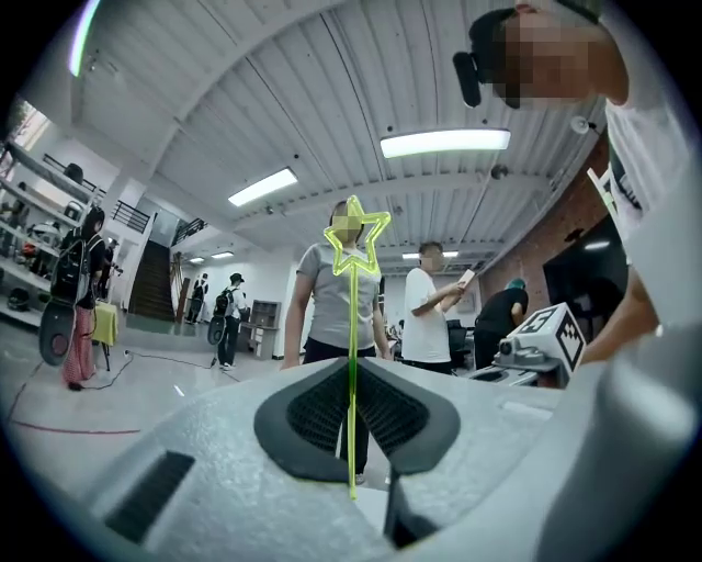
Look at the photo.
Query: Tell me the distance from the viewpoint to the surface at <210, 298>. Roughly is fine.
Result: 4.5 m
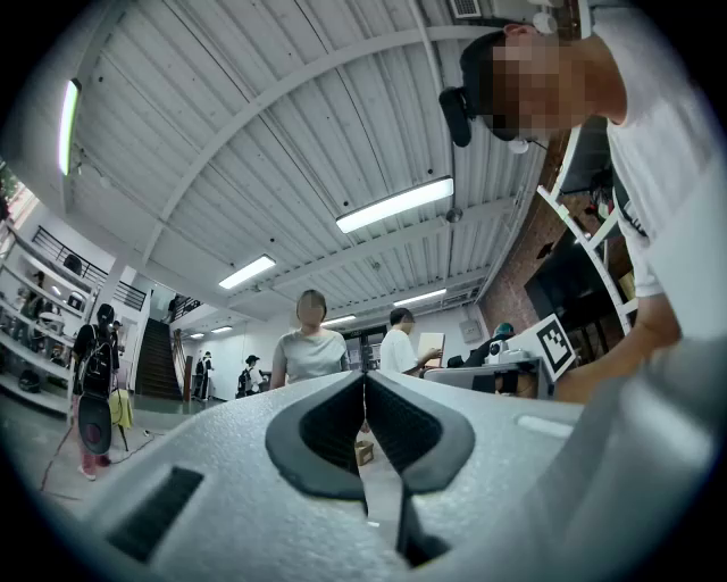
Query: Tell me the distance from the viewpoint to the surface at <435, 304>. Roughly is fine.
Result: 4.8 m
